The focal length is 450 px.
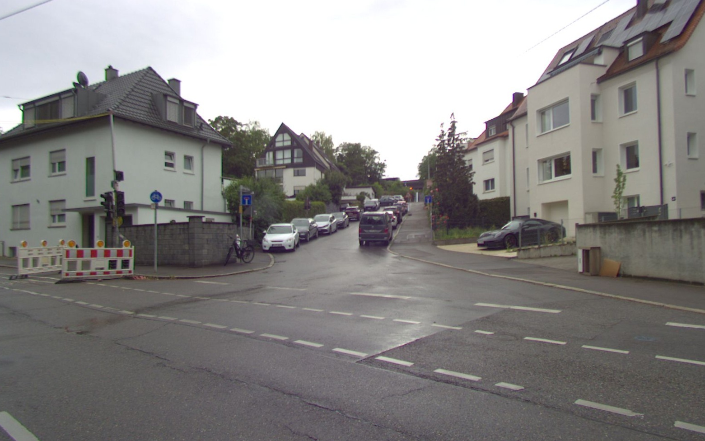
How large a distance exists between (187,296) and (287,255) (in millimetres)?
12833

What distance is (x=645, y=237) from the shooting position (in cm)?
1189

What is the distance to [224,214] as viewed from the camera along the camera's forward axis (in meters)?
26.7

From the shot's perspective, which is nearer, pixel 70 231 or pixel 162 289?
pixel 162 289

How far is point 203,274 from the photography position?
617 inches

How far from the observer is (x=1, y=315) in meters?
8.57

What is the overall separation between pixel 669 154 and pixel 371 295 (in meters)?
19.4

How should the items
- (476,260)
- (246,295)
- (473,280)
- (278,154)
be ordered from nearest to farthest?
(246,295)
(473,280)
(476,260)
(278,154)

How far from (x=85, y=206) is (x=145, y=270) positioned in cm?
1090

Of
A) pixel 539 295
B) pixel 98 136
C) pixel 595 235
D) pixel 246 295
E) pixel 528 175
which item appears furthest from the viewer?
pixel 528 175

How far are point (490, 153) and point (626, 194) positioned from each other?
2217 centimetres

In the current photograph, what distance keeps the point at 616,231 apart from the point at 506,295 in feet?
17.9

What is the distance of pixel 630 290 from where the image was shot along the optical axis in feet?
31.7

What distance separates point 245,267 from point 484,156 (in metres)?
34.5

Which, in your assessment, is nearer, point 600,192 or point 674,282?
point 674,282

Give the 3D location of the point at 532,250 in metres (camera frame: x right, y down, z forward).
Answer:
(7.09, 1.14, 17.85)

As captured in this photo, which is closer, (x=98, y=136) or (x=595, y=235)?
(x=595, y=235)

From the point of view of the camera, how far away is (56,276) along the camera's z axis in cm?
1701

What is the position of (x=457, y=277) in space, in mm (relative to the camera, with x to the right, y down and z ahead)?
(3052, 1617, 13108)

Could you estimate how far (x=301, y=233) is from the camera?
29.9 meters

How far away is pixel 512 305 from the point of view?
8.30 metres

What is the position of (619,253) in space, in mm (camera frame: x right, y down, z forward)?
(7483, 892, 12670)

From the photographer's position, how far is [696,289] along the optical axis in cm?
988
